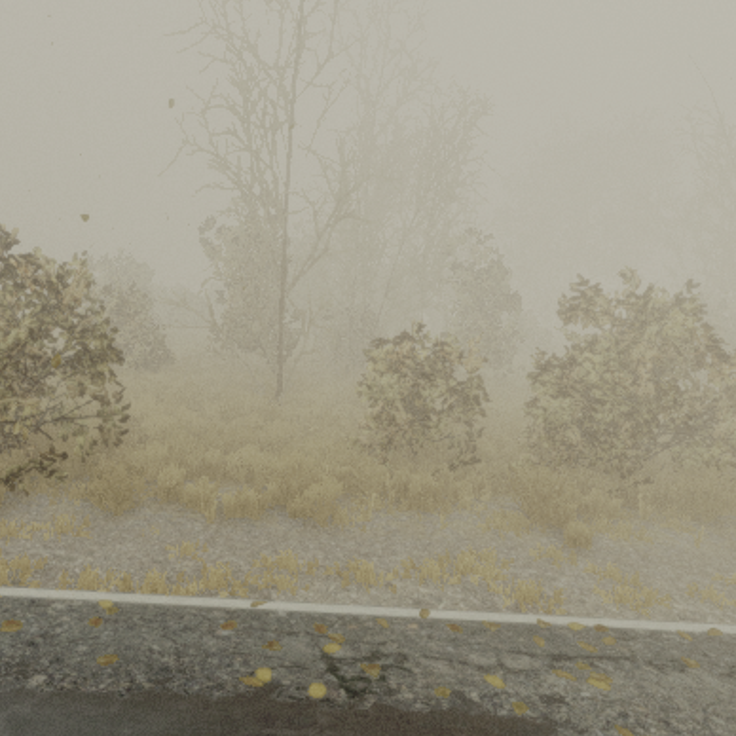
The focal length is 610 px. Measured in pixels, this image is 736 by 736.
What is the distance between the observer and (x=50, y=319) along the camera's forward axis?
778 cm

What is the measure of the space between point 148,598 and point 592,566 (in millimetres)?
4694

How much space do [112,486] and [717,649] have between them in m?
6.10

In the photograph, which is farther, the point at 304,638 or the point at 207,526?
the point at 207,526

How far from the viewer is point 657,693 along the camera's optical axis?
4.76 m

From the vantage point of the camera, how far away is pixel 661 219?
3094cm

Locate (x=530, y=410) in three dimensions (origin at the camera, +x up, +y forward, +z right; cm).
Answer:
(-67, 1046, 255)

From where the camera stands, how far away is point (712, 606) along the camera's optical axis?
262 inches

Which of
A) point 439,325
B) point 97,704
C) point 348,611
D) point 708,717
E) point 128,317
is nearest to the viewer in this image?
point 97,704

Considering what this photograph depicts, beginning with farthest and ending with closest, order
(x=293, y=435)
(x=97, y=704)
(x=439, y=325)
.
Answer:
(x=439, y=325) → (x=293, y=435) → (x=97, y=704)

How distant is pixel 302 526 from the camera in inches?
292

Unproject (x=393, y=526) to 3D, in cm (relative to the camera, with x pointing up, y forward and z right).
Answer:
(-194, 775, 26)

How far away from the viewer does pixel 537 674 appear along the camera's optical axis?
4.78m

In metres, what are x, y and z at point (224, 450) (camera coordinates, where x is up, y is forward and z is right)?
(-1.40, 10.23, -2.50)

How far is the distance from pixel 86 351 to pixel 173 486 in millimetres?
2105

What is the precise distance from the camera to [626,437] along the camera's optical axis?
34.4ft

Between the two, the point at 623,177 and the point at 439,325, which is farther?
the point at 623,177

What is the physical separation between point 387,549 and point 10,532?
415 cm

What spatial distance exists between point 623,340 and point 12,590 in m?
9.81

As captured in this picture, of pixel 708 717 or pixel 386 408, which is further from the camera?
pixel 386 408

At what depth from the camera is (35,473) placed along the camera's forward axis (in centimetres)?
809
